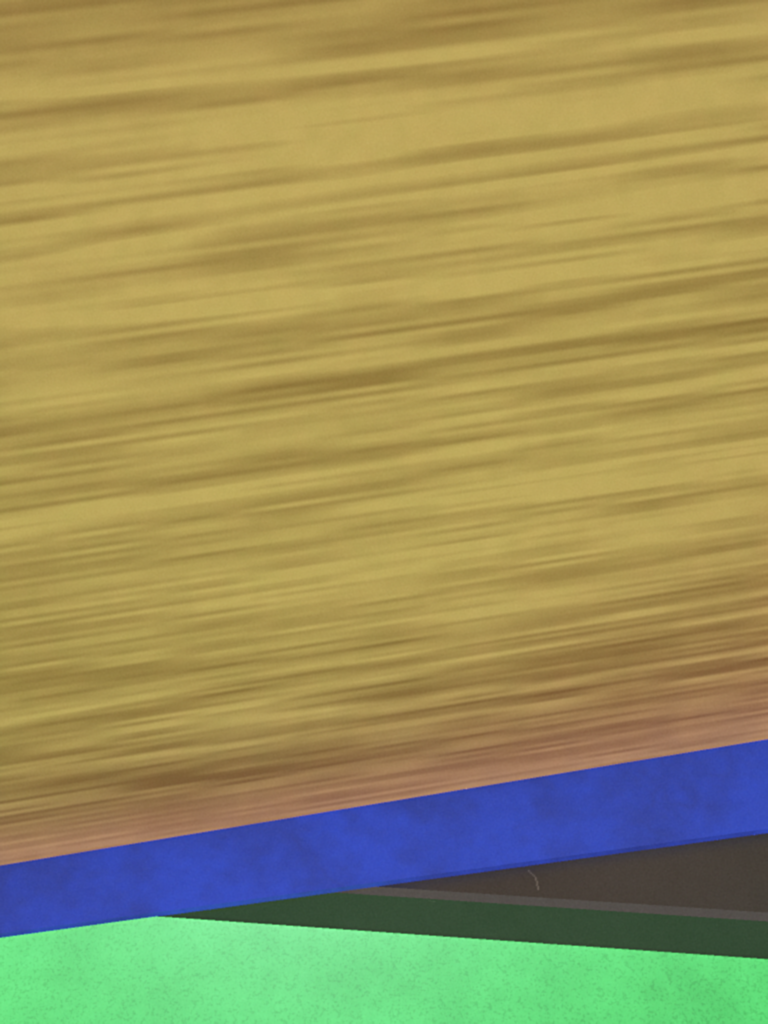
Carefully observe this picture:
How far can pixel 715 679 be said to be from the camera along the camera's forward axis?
470 mm

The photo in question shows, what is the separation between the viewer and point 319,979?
116.8cm

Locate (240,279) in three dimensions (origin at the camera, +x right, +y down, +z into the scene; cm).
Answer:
(-3.5, -5.7, 33.6)

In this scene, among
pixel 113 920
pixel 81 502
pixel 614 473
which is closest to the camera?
pixel 81 502

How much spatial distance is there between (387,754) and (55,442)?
172 mm

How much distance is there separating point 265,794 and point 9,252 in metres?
0.223

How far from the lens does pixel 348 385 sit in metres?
0.363

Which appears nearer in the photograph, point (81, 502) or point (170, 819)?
point (81, 502)

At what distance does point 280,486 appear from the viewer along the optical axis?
0.382 meters

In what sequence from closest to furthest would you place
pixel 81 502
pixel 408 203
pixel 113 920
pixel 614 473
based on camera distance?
pixel 408 203 < pixel 81 502 < pixel 614 473 < pixel 113 920

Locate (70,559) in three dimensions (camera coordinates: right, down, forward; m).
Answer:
(-0.089, 0.013, 0.387)

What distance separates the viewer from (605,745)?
1.590 feet

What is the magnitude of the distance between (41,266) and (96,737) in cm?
17.3

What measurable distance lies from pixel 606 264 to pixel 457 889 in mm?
222

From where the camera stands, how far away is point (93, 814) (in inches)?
18.28

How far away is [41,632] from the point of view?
40.4 centimetres

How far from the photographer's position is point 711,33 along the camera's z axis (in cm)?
31.3

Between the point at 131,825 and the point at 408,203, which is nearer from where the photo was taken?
the point at 408,203

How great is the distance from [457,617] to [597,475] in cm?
6.6

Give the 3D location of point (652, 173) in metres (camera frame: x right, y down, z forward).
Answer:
(0.066, -0.083, 0.335)

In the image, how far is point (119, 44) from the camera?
0.963 ft

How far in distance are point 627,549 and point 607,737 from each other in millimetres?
91
